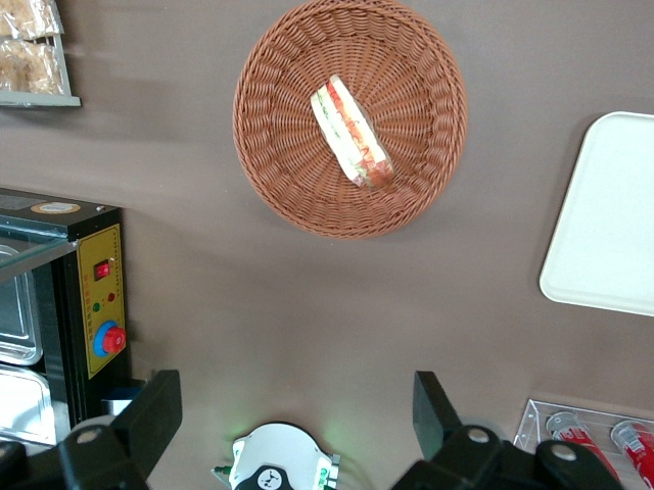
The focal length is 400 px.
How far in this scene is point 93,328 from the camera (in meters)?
0.593

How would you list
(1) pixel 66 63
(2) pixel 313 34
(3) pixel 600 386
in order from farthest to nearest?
(3) pixel 600 386 → (1) pixel 66 63 → (2) pixel 313 34

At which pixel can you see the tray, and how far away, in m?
(604,214), 0.536 m

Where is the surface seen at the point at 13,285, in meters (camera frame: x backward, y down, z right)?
(-0.566, 0.050, -0.454)

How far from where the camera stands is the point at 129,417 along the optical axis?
0.376ft

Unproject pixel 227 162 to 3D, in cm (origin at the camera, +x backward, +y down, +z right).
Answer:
(-58.5, -12.9, -15.1)

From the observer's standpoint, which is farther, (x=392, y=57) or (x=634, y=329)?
(x=634, y=329)

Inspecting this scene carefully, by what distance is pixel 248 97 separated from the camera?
1.671ft

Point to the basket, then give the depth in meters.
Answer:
[276,153], 0.559 meters

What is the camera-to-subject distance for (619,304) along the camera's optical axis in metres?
0.574

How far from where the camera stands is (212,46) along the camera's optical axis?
0.537 metres

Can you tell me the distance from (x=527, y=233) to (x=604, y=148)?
141mm

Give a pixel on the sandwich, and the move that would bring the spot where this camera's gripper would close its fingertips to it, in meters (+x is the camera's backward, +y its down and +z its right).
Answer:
[351,133], offset (-0.299, -0.189, 0.037)

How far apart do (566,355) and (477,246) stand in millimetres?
231

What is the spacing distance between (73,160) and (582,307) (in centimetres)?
80.9

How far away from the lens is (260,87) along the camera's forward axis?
20.23 inches

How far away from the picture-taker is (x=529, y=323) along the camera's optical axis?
603 millimetres

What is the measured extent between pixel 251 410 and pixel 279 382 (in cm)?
8.8

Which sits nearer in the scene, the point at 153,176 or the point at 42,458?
the point at 42,458

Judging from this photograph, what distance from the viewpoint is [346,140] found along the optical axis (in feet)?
1.518
